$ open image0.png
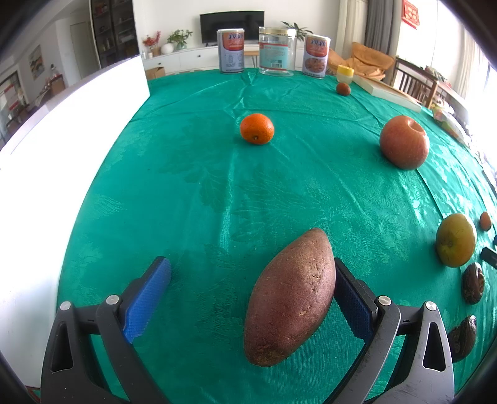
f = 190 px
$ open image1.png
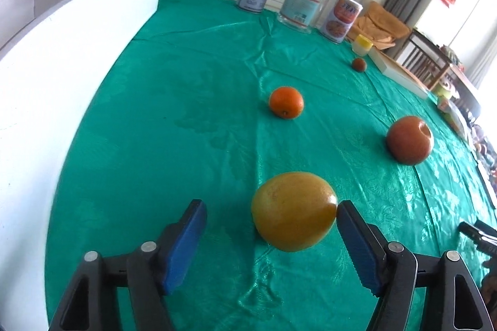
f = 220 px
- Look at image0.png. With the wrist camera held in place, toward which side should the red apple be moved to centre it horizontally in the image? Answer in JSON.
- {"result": "left"}
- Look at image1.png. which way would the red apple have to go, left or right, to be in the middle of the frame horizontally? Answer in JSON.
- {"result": "left"}
